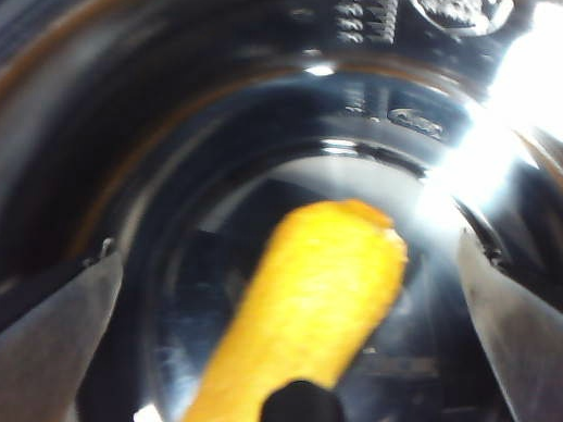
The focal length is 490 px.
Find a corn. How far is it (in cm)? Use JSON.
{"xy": [308, 313], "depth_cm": 13.6}
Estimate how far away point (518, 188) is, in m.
0.170
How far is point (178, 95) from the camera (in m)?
0.168
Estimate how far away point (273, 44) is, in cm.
16.0
